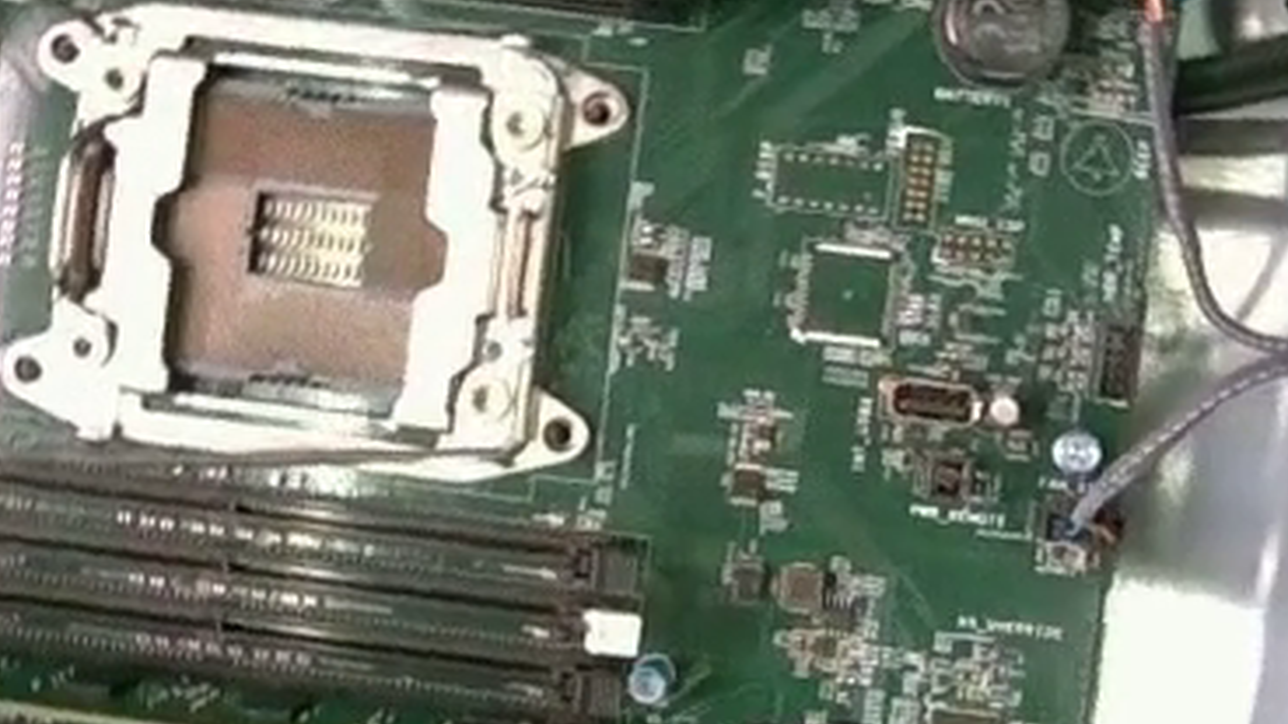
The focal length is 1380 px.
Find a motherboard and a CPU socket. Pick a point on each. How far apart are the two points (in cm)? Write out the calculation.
Motherboard: pixel (299, 358), depth: about 23.7 cm
CPU socket: pixel (306, 204), depth: about 23.8 cm
Offset in the image plane: about 2.7 cm
Depth offset = 23.8 - 23.7 = 0.1 cm
Straight-line distance = sqrt(offset in the image plane^2 + depth offset^2) = sqrt(2.7^2 + 0.1^2) = 2.7 cm
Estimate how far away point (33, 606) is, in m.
0.24
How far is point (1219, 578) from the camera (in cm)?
24.3
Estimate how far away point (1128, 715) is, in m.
0.24
